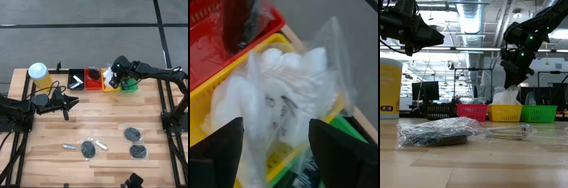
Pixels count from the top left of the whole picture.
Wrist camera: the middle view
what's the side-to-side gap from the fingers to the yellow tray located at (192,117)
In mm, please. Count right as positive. -85
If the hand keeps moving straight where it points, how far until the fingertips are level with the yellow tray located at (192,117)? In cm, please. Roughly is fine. 7
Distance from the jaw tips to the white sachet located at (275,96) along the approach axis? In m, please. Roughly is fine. 0.04
